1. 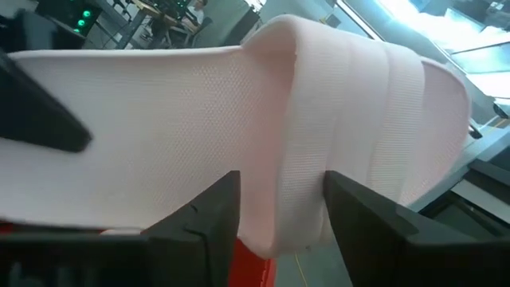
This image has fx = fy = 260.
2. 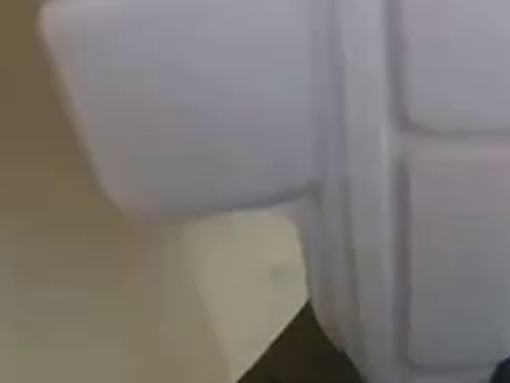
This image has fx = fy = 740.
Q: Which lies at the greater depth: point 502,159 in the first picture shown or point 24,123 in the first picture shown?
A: point 502,159 in the first picture shown
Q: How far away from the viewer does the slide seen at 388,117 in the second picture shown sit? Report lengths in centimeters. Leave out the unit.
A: 6.5
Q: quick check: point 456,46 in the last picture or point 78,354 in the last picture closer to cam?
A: point 456,46 in the last picture
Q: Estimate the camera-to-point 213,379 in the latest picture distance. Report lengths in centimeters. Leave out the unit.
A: 17.6
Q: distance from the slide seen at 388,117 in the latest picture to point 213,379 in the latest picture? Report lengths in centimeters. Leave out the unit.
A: 12.4
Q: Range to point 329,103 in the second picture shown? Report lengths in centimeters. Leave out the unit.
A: 6.6
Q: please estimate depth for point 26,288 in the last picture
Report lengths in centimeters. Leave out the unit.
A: 14.9
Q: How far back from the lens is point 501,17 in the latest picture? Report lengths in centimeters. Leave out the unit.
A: 6.1
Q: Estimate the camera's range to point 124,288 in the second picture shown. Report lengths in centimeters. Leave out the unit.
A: 15.9
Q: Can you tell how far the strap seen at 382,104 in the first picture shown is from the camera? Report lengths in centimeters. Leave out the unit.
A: 11.2
